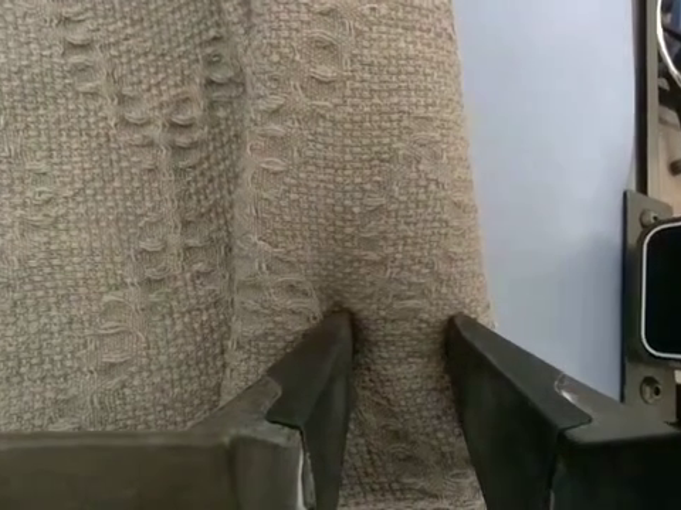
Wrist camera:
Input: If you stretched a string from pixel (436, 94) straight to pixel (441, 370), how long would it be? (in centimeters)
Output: 6.2 centimeters
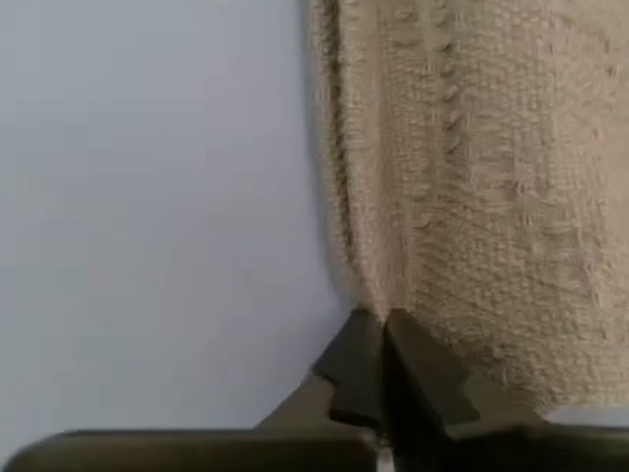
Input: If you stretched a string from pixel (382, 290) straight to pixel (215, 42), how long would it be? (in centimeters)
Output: 6.5 centimeters
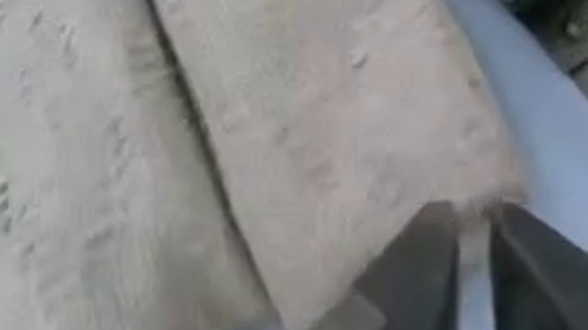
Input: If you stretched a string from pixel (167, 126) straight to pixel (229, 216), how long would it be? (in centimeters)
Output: 2.8 centimeters
